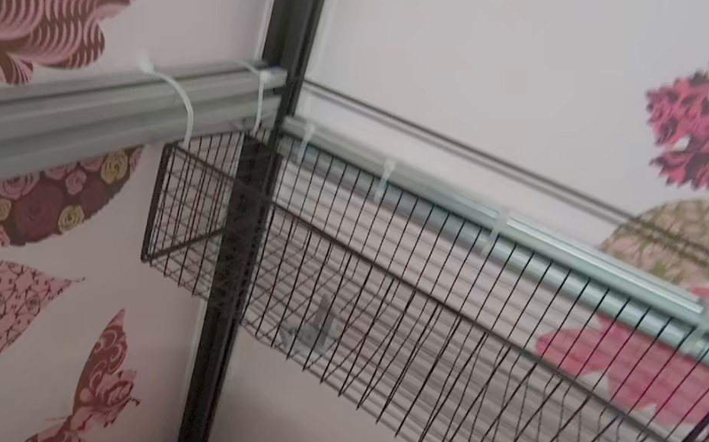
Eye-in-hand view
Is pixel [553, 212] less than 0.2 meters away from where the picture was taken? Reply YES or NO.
NO
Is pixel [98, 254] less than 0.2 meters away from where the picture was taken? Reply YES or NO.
NO
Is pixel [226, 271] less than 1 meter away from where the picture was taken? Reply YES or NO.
YES
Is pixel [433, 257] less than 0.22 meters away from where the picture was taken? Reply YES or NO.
NO
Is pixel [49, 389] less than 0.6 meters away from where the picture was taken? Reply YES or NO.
YES
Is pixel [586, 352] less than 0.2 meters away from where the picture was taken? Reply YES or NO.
NO
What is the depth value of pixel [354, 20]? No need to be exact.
0.43 meters
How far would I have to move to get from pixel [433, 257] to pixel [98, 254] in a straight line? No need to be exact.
0.27 meters
